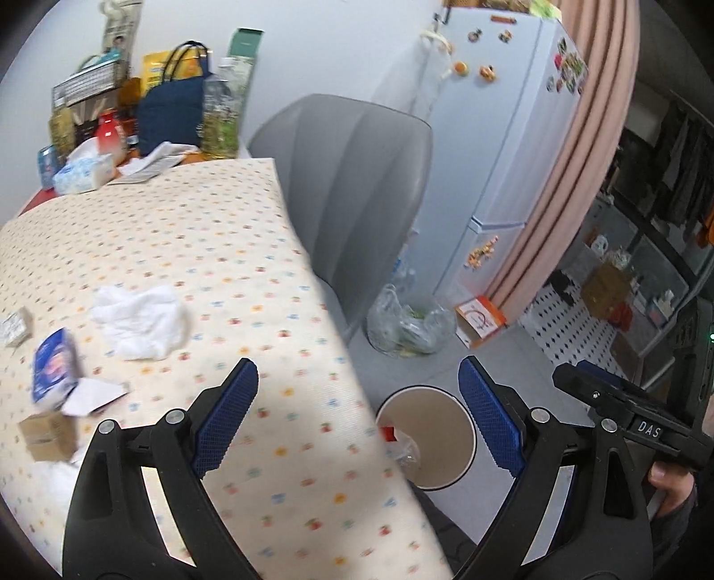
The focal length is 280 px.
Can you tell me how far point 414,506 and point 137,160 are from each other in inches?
30.05

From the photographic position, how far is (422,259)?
3.958 feet

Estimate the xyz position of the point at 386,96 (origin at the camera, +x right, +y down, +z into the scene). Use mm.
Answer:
(124, -783, 932)

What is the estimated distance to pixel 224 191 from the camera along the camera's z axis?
0.39 metres

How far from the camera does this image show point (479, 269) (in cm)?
114.4

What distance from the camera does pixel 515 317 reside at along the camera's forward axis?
1318mm

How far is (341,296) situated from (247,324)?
17.96 inches

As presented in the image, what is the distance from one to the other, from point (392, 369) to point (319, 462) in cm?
96.4

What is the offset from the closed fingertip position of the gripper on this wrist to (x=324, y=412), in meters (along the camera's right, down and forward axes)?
(-0.024, 0.058, 0.055)

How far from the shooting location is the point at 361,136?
22.84 inches

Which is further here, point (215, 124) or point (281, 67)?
point (281, 67)

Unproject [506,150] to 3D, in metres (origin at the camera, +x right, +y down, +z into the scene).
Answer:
(0.498, -0.449, 0.731)

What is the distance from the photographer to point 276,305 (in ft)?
0.82

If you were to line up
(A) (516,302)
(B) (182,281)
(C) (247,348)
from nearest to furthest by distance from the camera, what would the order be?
1. (C) (247,348)
2. (B) (182,281)
3. (A) (516,302)

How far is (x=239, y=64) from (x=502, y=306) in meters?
1.60

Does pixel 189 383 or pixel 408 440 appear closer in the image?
pixel 189 383

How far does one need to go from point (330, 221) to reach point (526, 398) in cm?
121.2

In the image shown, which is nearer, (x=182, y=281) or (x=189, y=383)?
(x=189, y=383)

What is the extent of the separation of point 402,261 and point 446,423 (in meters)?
0.69

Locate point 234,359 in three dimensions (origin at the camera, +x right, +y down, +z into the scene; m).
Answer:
(-0.098, 0.059, 0.198)

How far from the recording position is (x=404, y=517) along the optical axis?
135 mm

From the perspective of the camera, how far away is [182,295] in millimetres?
228

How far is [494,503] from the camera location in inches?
27.02

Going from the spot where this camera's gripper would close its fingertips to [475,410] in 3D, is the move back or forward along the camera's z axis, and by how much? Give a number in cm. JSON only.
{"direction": "back", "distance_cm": 4.1}

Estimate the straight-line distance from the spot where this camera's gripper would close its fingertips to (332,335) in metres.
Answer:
0.12

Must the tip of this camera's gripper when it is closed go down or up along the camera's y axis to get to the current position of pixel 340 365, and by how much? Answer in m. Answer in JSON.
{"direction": "down", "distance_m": 0.031}

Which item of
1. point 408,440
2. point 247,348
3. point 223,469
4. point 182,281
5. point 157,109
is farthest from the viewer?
point 408,440
